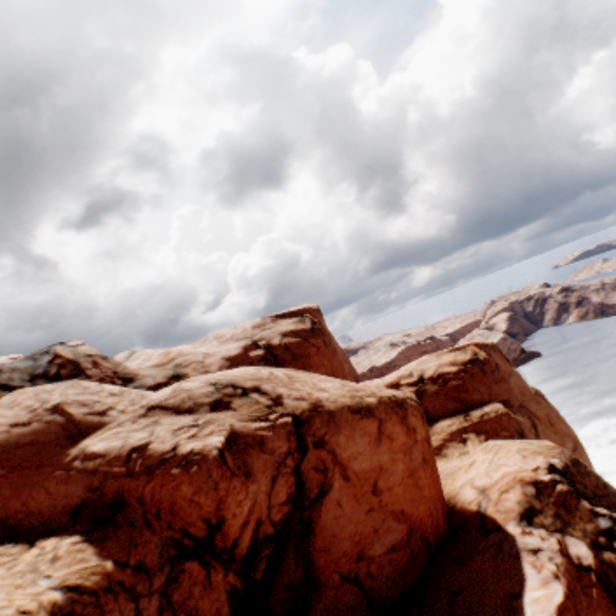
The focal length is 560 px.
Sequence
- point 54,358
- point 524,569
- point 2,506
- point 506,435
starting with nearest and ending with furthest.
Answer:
point 2,506, point 524,569, point 54,358, point 506,435

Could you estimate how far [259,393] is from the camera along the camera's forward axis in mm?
27137

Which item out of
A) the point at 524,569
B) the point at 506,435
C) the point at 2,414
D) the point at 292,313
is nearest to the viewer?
the point at 524,569

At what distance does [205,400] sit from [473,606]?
14713 millimetres

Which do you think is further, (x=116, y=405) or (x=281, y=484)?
(x=116, y=405)

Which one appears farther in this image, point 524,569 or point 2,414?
point 2,414

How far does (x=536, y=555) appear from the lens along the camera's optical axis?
2343 centimetres

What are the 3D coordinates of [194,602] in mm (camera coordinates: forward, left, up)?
(20261, 3823, -10286)

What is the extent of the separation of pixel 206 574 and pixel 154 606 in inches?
87.0

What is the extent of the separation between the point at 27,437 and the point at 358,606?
619 inches

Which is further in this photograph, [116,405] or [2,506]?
[116,405]

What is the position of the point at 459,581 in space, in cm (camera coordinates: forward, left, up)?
(2494, -690, -1230)

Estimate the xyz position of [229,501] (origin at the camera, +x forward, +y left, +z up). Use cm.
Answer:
(2182, 285, -738)

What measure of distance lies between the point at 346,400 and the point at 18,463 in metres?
14.2

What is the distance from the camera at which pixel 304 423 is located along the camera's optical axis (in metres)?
26.1

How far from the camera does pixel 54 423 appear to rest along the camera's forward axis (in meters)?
24.4

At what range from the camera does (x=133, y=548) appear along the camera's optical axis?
67.0 ft

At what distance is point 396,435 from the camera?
28.3 m

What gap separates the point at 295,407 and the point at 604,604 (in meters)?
15.3

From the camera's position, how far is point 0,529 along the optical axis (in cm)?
2119

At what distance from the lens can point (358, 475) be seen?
26.4 m

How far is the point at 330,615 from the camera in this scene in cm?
2459

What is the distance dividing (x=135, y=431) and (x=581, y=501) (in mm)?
21006
